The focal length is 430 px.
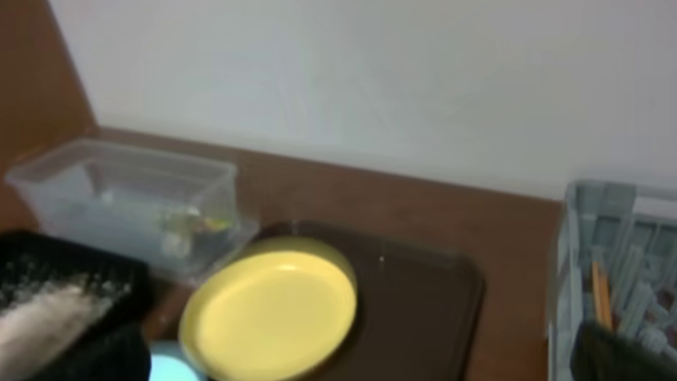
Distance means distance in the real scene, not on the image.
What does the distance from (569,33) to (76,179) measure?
737 mm

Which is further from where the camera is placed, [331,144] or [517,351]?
[331,144]

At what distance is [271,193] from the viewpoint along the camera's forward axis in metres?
0.706

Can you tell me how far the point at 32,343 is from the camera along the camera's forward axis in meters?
0.463

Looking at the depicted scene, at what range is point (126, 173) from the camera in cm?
68.6

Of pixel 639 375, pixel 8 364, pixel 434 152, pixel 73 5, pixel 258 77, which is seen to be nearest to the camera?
pixel 639 375

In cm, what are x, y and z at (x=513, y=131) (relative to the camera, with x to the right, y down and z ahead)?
(24.9, -8.3, 60.3)

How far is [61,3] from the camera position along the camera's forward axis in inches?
35.05

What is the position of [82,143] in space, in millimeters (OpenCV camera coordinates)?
(-404, -74, 688)

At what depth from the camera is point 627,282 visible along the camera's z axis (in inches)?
16.87

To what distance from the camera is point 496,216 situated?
0.601 m

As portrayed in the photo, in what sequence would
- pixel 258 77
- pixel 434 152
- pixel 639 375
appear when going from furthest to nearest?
pixel 258 77 > pixel 434 152 > pixel 639 375

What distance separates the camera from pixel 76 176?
2.251ft

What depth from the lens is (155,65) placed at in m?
0.856

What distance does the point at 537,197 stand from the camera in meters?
0.631

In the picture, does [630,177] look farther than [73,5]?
No

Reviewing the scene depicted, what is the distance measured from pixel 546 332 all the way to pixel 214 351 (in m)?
0.336

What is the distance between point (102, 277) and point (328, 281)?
0.962 feet

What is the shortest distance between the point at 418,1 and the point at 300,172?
0.333 meters

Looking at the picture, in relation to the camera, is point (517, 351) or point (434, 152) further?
point (434, 152)

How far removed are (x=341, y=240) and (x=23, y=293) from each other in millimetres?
403

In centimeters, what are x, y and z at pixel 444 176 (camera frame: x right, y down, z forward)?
(17.1, -2.2, 68.6)

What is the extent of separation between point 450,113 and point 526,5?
0.170 m
